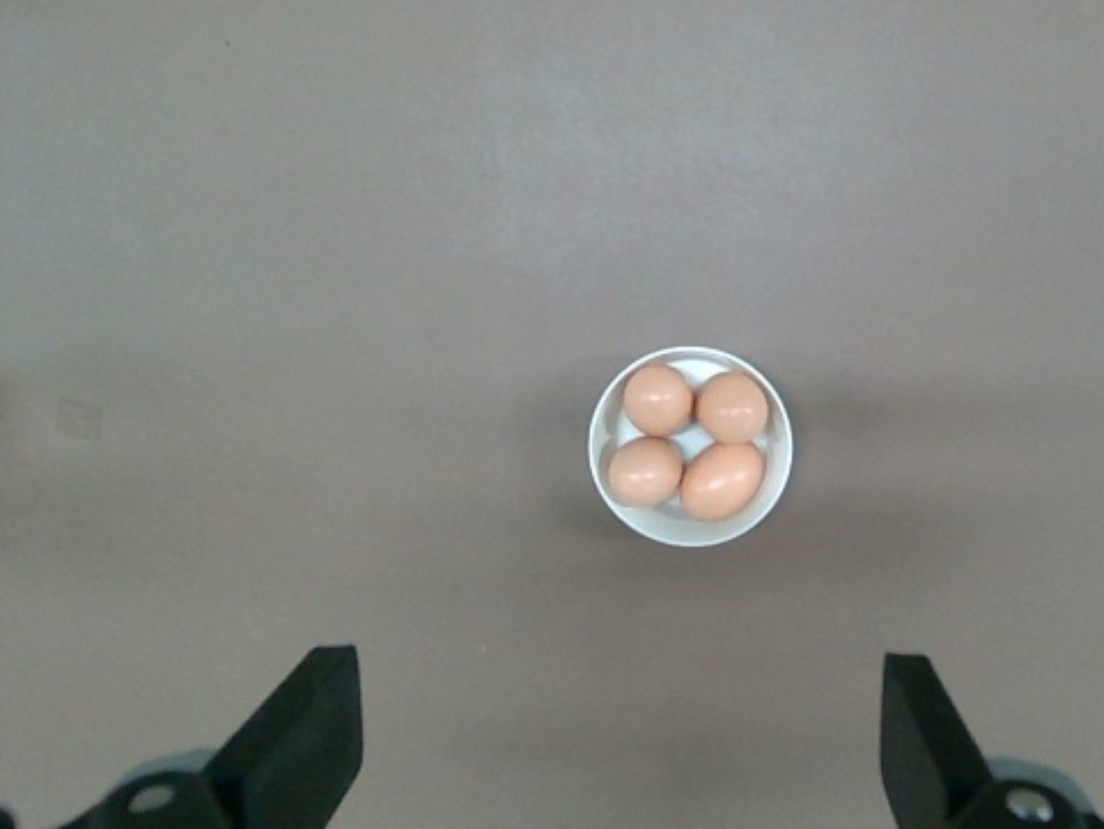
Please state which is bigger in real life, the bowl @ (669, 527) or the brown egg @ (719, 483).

bowl

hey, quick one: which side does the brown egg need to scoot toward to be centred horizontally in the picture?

left

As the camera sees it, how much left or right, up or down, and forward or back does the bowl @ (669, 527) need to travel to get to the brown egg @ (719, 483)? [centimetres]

3.0 to the right, 2.7 up and 0.9 back

